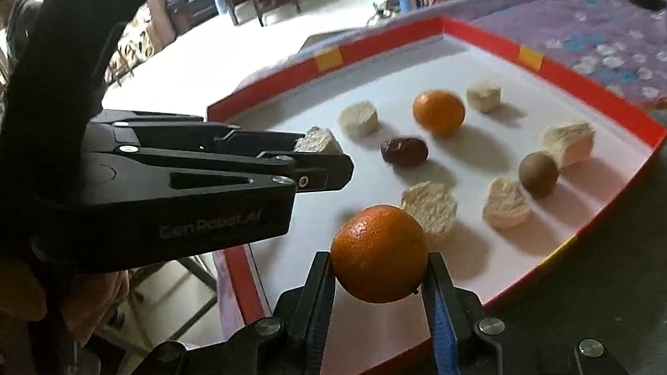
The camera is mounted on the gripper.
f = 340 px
For the brown round fruit at column 539, row 175 to end up where the dark red date at column 405, row 151 is, the camera-frame move is 7.0 centimetres to the left, 1.4 centimetres up and 3.4 centimetres forward.
toward the red-rimmed white tray at column 657, row 132, the camera-relative depth direction for the orange mandarin: farther
The vertical direction in the picture that takes the brown round fruit at column 539, row 175 to the orange mandarin is down.
To reach the brown round fruit at column 539, row 175, the red-rimmed white tray at column 657, row 132 would have to move horizontally in the image, toward the left.
In this shot, the vertical image direction of the red-rimmed white tray at column 657, row 132 with respect to the orange mandarin is up.
